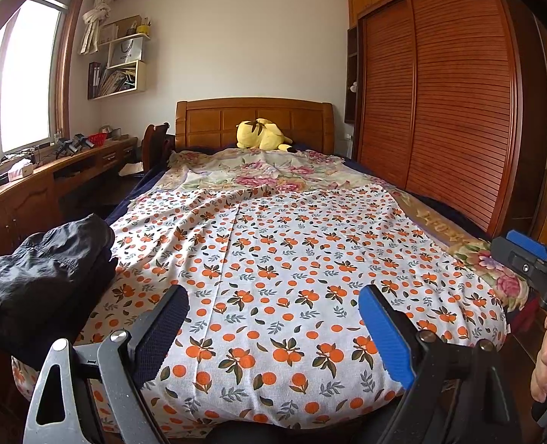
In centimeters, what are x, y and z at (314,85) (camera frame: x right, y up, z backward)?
(38.3, 129.2, -191.8)

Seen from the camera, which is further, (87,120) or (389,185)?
(87,120)

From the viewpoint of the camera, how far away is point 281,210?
0.869 m

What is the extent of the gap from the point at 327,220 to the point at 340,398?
2.048ft

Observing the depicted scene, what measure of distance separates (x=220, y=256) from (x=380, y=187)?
32.65 inches

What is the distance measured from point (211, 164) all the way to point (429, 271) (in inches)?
57.39

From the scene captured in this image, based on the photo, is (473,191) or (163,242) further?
(473,191)

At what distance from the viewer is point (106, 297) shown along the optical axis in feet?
1.273

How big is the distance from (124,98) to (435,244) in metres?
2.548

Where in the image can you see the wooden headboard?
[256,108]

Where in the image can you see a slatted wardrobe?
(450, 104)

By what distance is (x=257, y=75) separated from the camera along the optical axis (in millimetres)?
1825

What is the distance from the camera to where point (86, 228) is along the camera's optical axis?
0.395 metres

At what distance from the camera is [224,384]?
0.259m

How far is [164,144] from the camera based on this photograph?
1606 millimetres

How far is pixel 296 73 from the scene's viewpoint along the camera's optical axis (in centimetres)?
185.6

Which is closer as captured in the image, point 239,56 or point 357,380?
point 357,380

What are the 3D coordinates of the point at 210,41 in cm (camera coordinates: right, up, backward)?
(-56.8, 164.9, -161.0)

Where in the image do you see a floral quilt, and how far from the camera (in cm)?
(263, 169), 148.8 cm

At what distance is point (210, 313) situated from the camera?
0.393m
